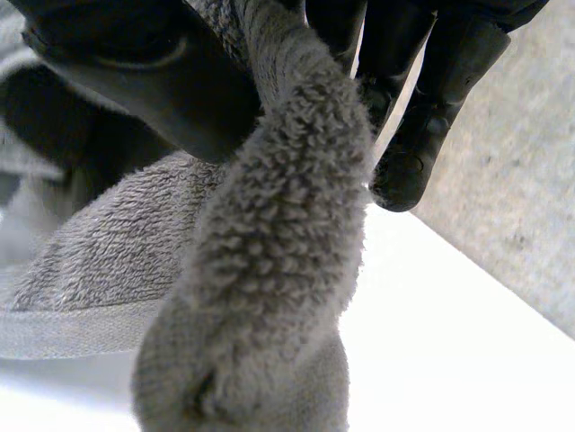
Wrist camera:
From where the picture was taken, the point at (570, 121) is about 49.1cm away.
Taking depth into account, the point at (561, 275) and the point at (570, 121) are 22.1cm apart.
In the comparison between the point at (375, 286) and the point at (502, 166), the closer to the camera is the point at (375, 286).
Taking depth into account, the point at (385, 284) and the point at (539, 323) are 27.8cm apart.
